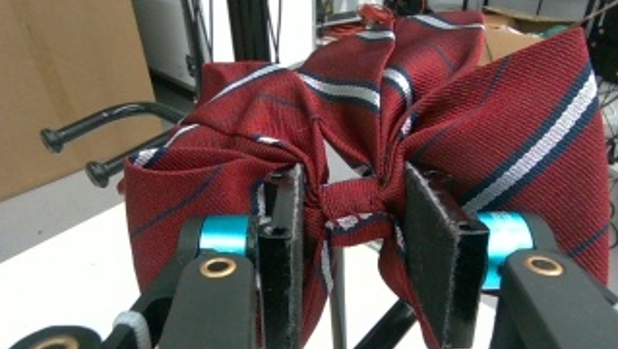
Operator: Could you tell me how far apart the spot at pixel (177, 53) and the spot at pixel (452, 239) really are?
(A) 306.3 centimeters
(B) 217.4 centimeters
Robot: B
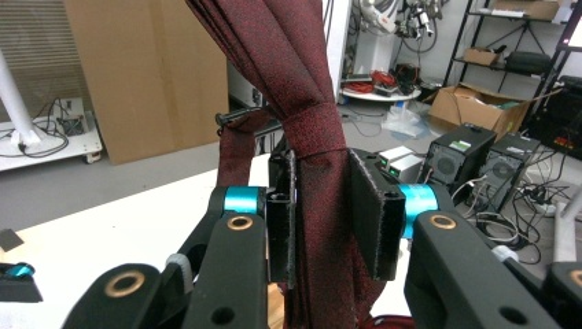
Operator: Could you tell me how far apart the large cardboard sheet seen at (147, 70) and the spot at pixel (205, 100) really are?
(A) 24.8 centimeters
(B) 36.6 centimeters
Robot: B
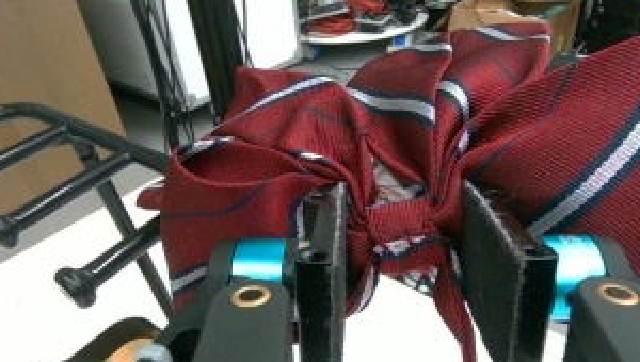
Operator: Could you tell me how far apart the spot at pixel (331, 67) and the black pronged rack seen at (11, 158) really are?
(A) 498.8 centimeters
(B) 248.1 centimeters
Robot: B
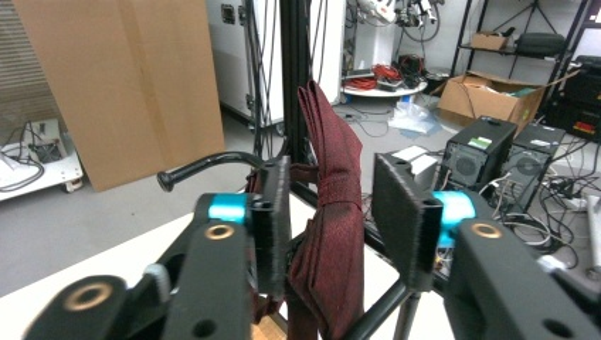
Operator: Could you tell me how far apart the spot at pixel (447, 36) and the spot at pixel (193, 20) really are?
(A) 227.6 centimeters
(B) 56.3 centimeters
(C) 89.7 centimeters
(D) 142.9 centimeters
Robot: A
